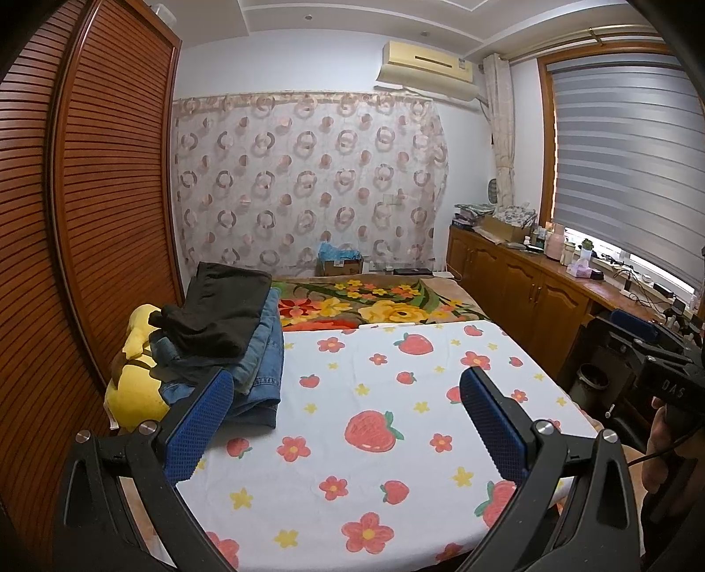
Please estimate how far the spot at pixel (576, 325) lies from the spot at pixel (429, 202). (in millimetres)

around 1525 mm

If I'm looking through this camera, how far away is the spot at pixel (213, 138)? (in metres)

around 1.67 m

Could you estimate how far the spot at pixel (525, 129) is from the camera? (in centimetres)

around 156 cm

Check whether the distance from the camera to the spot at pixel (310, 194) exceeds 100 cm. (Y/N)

Y

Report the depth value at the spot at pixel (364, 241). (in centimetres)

around 219 cm

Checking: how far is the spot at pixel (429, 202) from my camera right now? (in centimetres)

around 213 cm

